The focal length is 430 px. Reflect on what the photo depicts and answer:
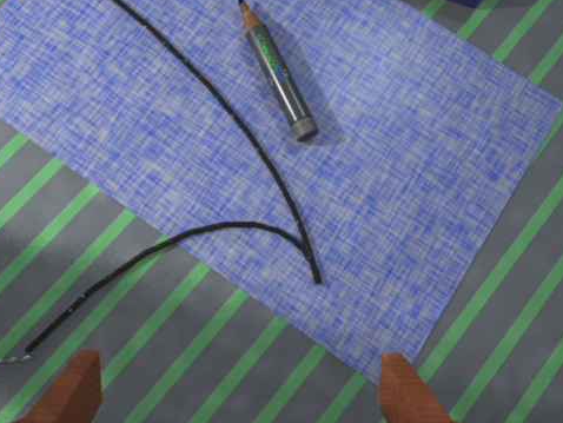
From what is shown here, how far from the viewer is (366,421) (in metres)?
0.268

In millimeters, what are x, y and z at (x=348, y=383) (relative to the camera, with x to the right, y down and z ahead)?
(41, 107, 271)

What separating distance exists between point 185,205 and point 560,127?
26.7cm

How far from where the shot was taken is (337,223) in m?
0.289

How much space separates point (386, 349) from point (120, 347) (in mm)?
166

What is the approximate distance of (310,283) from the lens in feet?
0.918

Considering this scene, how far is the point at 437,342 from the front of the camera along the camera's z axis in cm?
28.2

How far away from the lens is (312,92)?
0.305 metres

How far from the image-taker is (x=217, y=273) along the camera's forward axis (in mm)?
275

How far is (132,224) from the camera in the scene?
275mm

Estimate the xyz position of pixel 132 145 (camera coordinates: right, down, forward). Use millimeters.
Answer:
(-100, -44, 284)

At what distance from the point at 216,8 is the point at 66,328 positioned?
0.240 m

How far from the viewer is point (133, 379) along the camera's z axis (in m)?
0.257

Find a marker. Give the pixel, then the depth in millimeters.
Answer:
(278, 75), 288 millimeters
